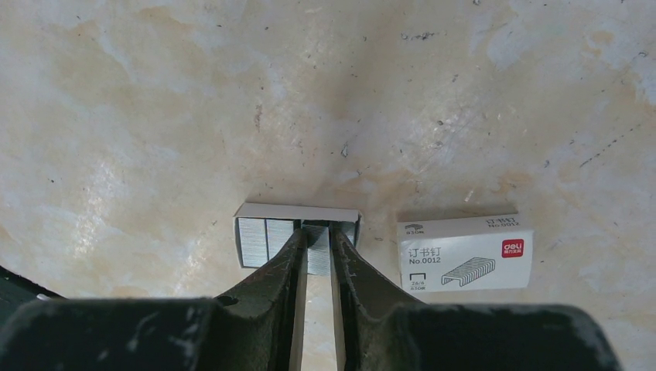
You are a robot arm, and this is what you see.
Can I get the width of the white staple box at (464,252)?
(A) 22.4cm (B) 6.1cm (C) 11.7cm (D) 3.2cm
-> (D)
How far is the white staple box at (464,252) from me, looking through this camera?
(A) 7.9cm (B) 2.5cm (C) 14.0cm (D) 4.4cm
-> (C)
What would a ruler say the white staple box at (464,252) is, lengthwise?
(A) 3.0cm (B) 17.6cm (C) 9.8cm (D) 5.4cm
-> (D)
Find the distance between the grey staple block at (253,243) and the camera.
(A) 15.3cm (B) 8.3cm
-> (A)
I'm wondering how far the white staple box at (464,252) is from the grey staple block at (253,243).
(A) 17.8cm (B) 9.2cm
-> (B)
